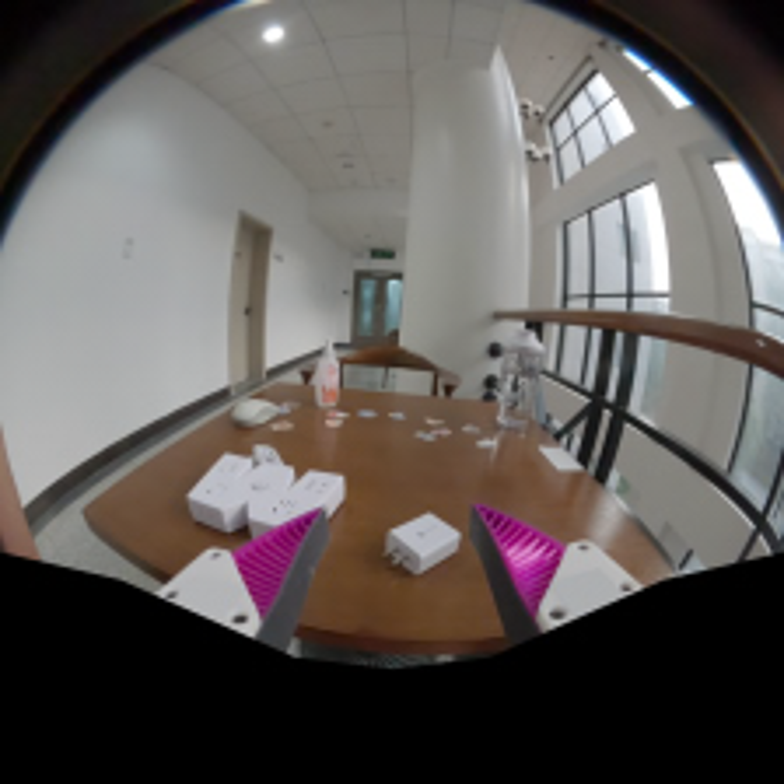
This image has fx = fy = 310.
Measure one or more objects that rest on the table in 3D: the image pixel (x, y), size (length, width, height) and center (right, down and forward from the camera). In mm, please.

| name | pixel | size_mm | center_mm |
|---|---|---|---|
| white power adapter | [418, 544] | [51, 43, 26] | [28, 137, 244] |

